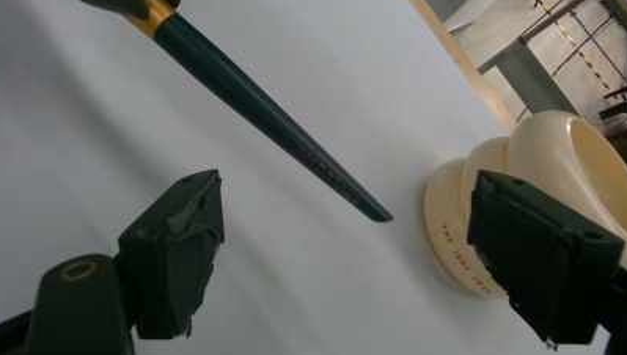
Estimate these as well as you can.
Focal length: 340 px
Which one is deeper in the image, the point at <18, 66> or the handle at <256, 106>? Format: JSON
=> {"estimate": "point at <18, 66>"}
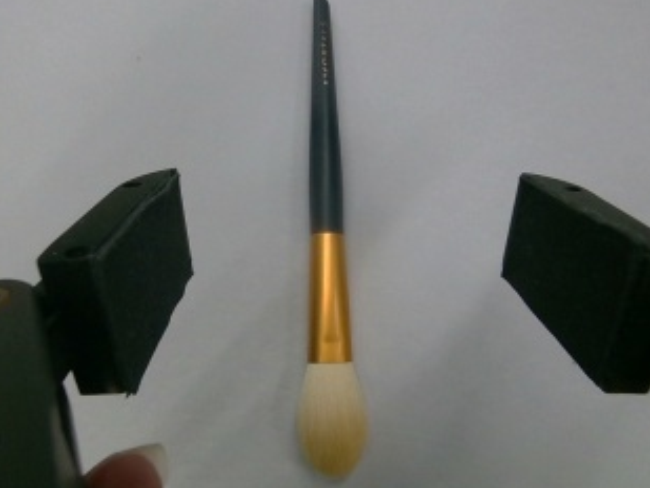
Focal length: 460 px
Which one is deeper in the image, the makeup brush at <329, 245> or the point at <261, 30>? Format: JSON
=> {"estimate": "point at <261, 30>"}
